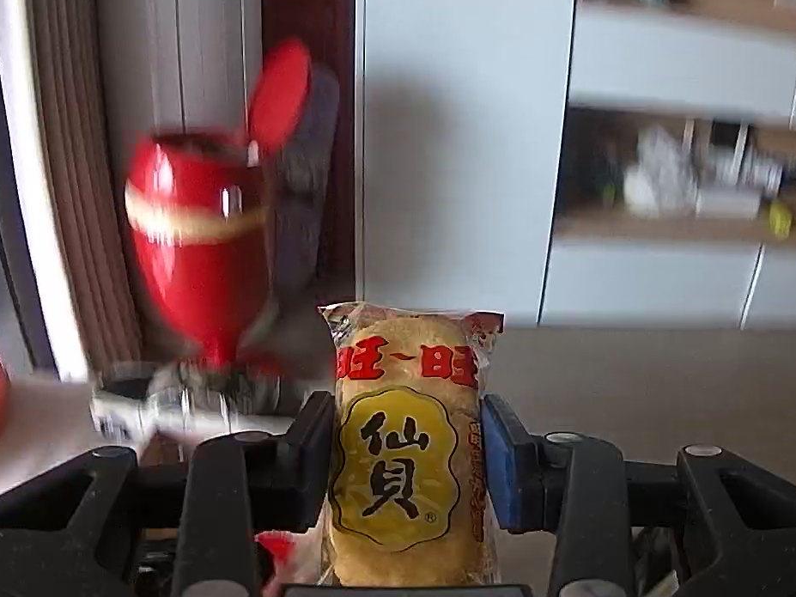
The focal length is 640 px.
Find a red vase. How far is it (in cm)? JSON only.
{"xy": [193, 190], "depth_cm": 94.5}
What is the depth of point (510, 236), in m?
1.469
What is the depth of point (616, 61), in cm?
128.3
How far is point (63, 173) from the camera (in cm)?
101.5
